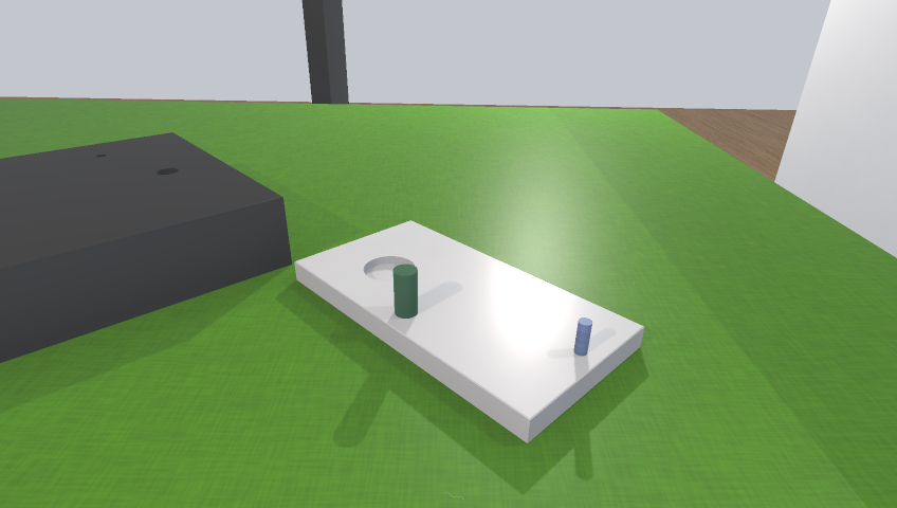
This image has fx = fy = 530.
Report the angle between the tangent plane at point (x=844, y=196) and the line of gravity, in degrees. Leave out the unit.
0
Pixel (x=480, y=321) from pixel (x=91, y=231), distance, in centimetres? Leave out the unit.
20.1
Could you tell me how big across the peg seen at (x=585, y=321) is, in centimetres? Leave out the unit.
0.6
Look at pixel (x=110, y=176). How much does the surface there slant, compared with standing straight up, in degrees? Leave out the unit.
90
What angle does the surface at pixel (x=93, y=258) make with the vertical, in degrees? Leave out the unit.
0
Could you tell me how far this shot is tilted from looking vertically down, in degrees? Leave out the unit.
63
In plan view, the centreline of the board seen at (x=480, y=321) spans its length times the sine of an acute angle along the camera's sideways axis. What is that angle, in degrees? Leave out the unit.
45
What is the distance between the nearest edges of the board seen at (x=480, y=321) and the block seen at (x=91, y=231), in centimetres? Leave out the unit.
1.9
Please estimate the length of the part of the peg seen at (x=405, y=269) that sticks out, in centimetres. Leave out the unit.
2.4
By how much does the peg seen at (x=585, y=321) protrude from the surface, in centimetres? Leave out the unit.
1.7
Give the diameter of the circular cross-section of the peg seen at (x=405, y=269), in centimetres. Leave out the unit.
1.2
